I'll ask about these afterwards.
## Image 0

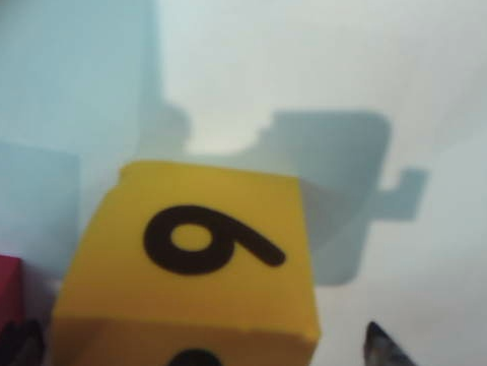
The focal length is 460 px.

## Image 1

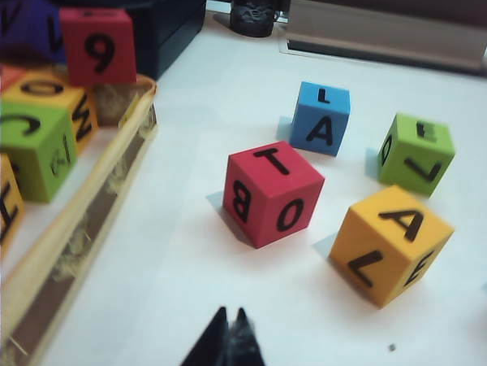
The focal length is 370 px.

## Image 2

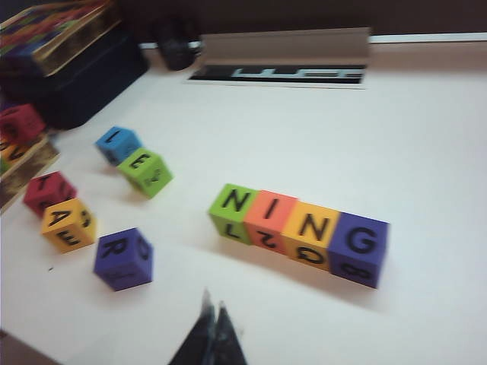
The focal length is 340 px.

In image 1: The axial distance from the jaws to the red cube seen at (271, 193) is 5.5 in.
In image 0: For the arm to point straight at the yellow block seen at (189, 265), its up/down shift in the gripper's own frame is 0.6 in up.
